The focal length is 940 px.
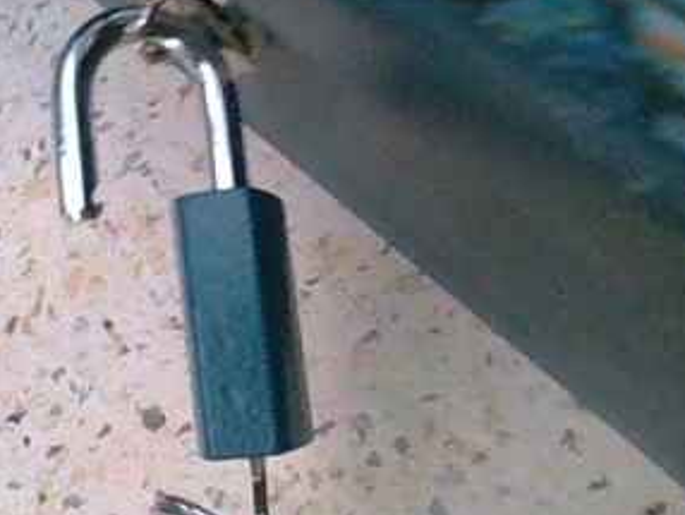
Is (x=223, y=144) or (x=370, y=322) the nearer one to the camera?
(x=223, y=144)

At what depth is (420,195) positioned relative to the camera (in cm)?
9.7

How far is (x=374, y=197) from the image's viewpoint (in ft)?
0.379

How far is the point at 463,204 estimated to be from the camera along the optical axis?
0.287 feet

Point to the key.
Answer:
(257,497)

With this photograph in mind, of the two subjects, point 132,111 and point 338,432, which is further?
point 132,111

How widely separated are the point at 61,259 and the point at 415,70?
9.4 cm

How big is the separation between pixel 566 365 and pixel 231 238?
0.141ft

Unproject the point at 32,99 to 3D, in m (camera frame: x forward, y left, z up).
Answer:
(0.163, 0.055, 0.028)

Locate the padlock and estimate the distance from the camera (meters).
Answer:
[240, 326], 0.085 meters

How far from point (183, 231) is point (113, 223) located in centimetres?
6.3

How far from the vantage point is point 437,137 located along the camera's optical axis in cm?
7.8

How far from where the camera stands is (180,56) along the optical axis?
0.097 meters

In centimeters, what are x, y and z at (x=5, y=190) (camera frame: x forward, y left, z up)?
(15.6, 5.8, 1.2)

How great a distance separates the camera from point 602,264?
72 mm

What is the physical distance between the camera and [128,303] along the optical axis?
140mm

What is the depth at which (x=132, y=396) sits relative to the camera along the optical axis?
0.134 m

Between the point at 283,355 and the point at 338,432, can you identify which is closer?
the point at 283,355

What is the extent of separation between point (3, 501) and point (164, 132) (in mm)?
62
